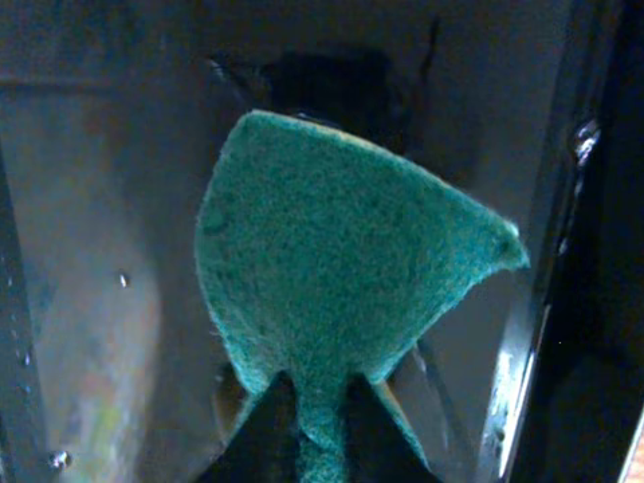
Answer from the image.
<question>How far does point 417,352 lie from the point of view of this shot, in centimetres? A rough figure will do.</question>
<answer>It's roughly 14 centimetres from the lens.</answer>
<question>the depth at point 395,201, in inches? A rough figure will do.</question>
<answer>Its depth is about 3 inches.</answer>
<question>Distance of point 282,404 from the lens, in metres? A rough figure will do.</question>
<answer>Somewhere near 0.08 metres.</answer>
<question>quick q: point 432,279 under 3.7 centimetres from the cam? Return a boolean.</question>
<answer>false</answer>
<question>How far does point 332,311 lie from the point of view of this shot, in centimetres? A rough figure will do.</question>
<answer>I'd estimate 9 centimetres.</answer>
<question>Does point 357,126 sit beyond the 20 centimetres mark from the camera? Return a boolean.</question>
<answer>false</answer>
